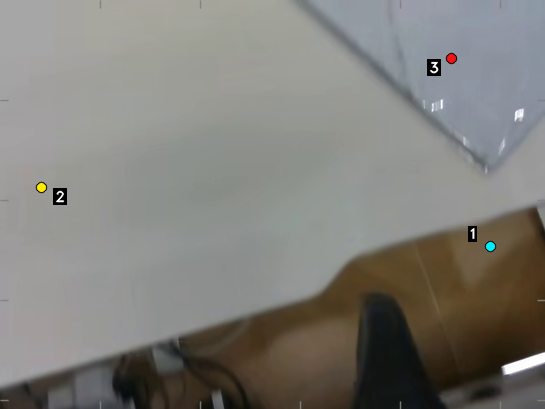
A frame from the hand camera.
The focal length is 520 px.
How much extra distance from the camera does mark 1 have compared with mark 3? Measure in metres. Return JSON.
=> {"answer_m": 0.738}
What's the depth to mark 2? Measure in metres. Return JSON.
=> {"answer_m": 0.463}
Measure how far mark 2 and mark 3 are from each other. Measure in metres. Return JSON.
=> {"answer_m": 0.397}
